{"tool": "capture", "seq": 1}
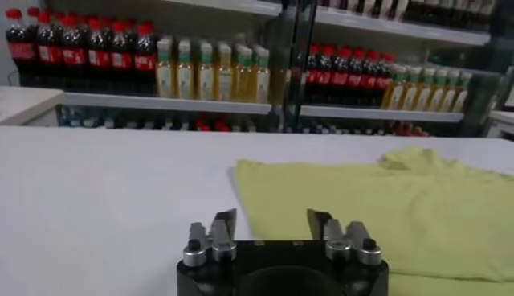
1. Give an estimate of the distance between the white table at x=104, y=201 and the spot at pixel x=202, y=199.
10.9 cm
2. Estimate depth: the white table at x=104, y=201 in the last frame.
29.7 cm
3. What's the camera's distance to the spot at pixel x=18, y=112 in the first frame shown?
52.2 cm
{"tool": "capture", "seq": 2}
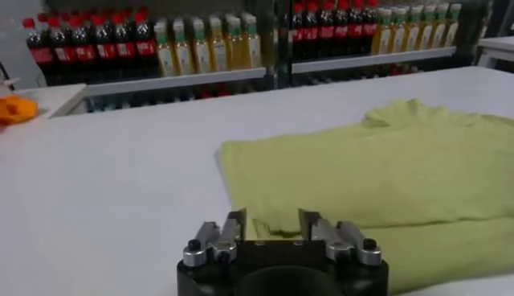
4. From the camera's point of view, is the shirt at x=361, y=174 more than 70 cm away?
Nope
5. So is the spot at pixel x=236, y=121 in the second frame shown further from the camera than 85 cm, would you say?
Nope
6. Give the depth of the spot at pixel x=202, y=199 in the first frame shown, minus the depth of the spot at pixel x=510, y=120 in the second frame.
-15.3 cm
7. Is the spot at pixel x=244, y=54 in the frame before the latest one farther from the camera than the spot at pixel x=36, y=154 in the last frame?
Yep
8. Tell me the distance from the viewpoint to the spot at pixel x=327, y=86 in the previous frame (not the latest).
110.5 cm
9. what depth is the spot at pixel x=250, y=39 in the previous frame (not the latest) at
123.6 cm
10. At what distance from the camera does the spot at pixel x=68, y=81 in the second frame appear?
100.9 cm
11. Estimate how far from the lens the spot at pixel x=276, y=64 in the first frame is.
99.4 cm
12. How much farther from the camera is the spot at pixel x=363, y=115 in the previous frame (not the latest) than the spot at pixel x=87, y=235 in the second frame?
86.0 cm
